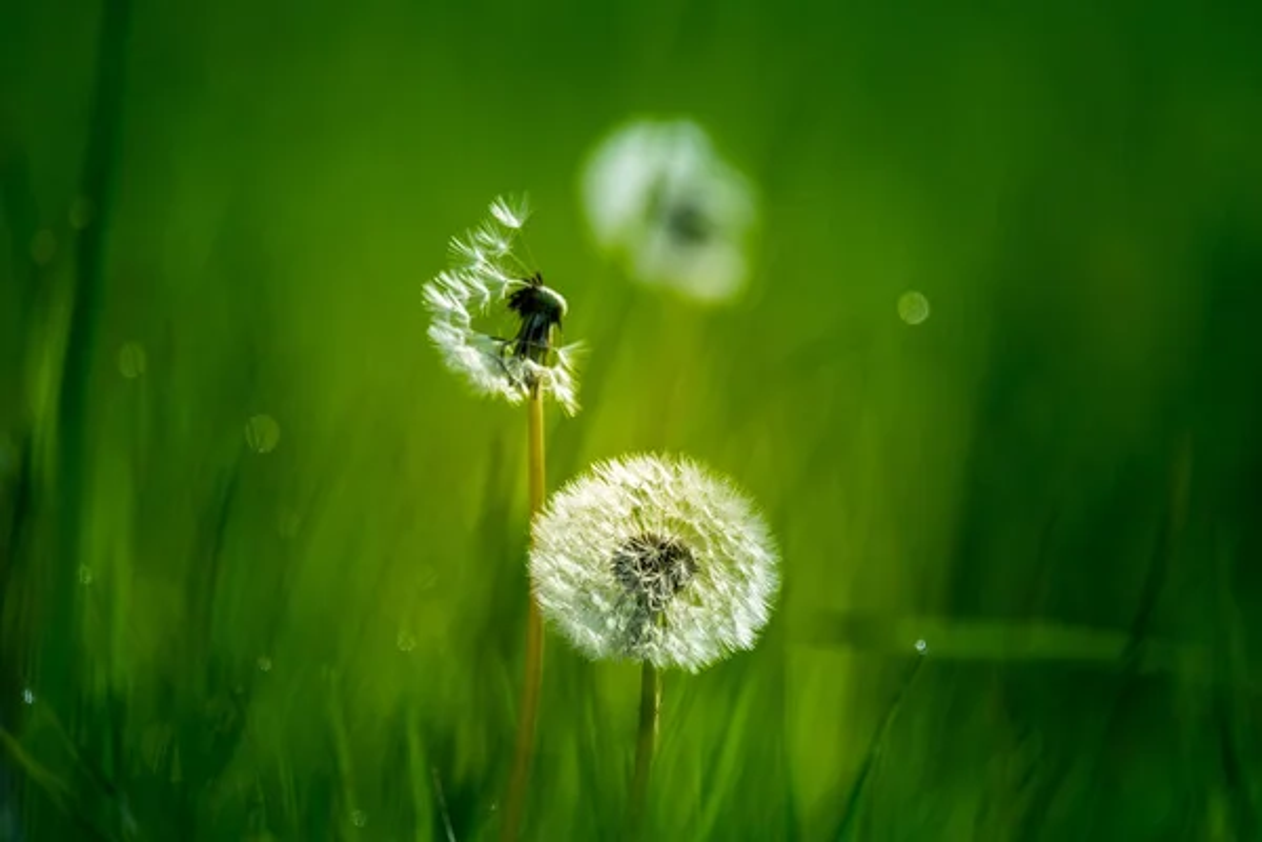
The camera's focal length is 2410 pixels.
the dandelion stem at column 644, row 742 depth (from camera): 41.1cm
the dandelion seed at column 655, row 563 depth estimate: 44.4cm
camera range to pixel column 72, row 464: 45.5cm
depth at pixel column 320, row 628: 55.6cm
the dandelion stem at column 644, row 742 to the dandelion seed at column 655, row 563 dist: 4.3cm
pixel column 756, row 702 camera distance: 52.5cm
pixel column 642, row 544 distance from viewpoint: 44.5cm
